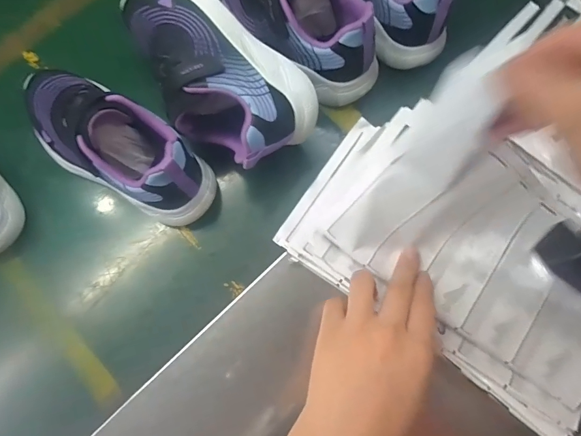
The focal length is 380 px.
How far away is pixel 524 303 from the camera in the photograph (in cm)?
31.1

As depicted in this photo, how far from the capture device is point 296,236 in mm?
336

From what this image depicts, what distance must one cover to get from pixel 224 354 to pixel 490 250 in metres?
0.24

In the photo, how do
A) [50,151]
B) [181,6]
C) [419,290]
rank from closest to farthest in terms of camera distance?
[419,290] < [181,6] < [50,151]

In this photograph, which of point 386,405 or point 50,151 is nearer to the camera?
point 386,405

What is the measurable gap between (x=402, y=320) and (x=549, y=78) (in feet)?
0.54

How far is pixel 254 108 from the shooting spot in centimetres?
31.4

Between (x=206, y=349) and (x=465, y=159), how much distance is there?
0.25m

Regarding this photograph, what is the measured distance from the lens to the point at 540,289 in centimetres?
31.4

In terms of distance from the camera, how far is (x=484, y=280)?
1.042 ft

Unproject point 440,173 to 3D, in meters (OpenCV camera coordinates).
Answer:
(0.109, -0.032, 0.285)

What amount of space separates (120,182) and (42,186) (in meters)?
0.15

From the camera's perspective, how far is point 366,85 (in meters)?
0.39

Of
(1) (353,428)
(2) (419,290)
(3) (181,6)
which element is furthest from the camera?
(3) (181,6)

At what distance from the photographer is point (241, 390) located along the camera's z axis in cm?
31.4

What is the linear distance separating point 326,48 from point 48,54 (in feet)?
1.04

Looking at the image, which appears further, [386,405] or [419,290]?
[419,290]

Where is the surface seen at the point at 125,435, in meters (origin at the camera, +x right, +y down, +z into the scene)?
(-0.136, 0.180, 0.301)

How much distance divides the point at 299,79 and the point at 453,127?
138 millimetres

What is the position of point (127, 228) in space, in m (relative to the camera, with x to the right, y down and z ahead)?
(-0.204, 0.013, 0.464)

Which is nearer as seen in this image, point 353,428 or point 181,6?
point 353,428

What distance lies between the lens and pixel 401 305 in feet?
0.89

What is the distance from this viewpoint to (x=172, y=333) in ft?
1.13
